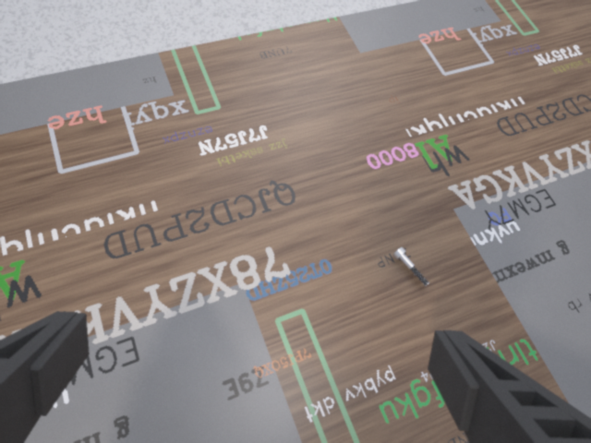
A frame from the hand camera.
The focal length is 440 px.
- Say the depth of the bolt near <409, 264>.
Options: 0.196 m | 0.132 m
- 0.196 m
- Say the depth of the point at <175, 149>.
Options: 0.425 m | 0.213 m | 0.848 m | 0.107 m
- 0.213 m
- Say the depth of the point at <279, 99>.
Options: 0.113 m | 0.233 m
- 0.233 m
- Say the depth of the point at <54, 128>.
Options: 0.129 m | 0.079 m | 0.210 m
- 0.210 m
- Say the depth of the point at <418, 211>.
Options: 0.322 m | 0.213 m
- 0.213 m
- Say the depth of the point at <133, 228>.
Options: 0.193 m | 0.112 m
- 0.193 m
